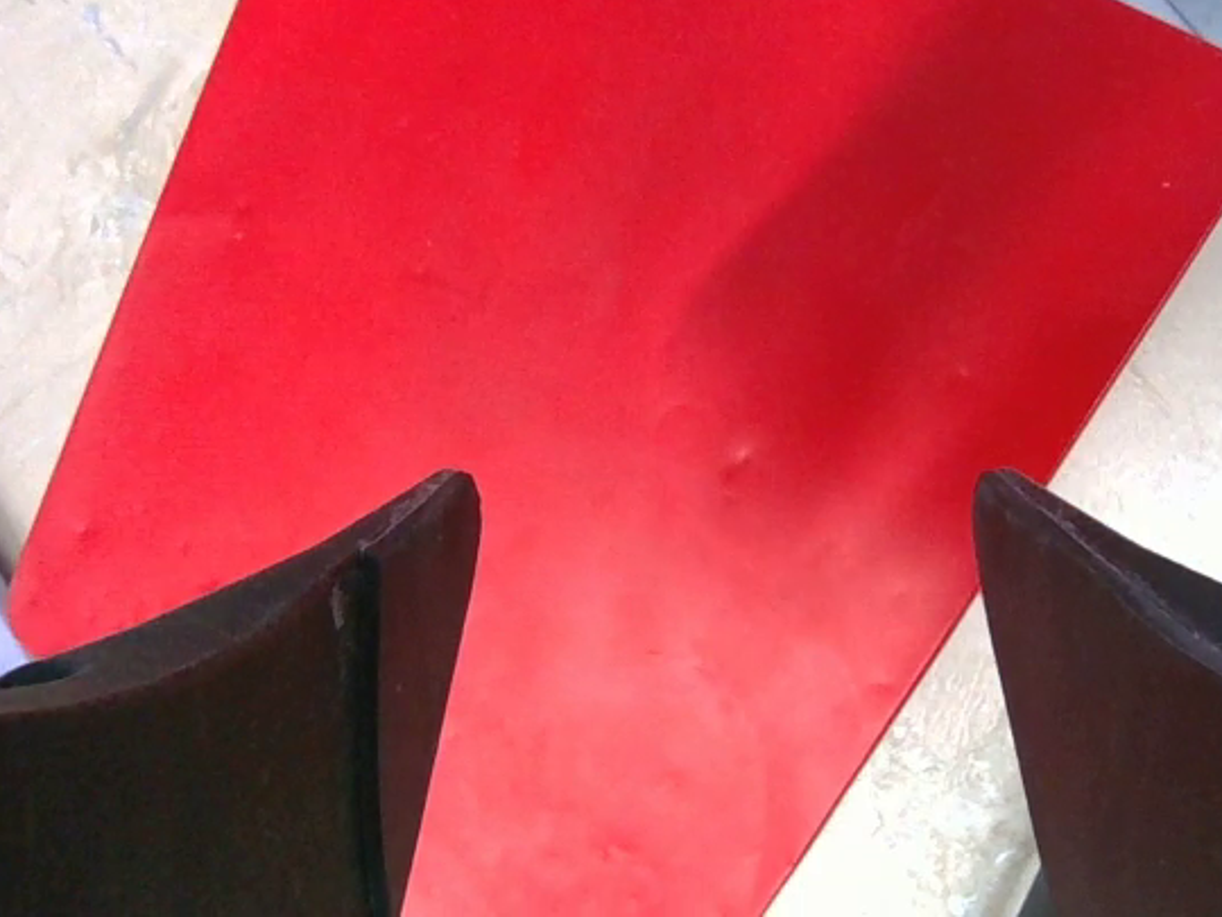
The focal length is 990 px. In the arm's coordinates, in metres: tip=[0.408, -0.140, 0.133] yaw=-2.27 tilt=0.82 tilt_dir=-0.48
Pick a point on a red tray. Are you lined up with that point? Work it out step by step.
Red tray: pixel (700, 193)
Where the gripper would land, going straight down: (776, 449)
Offset right in the image ≈ -0.015 m
Offset up in the image ≈ 0.049 m
Image right, in the arm's axes = (cos(yaw), sin(yaw)) = (cos(-2.27), sin(-2.27)) = (-0.644, -0.765)
Image up, in the arm's axes = (-sin(yaw), cos(yaw)) = (0.765, -0.644)
Move = offset right × image right + offset up × image up = -0.015 × (-0.644, -0.765) + 0.049 × (0.765, -0.644) = (0.047, -0.020) m
New position = tip + move = (0.408, -0.140) + (0.047, -0.020) = (0.455, -0.160) m
Distance to move = √(0.047² + (-0.020)²) = 0.051 m
Lined up (within 0.02 m)? 0.051 ≥ 0.02, so no
